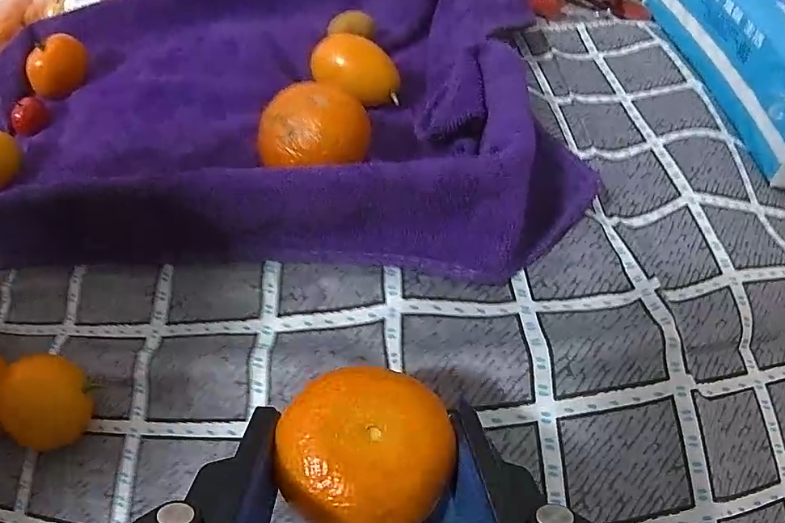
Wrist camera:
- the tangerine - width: 3.9 centimeters
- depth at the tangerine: 9.7 centimeters
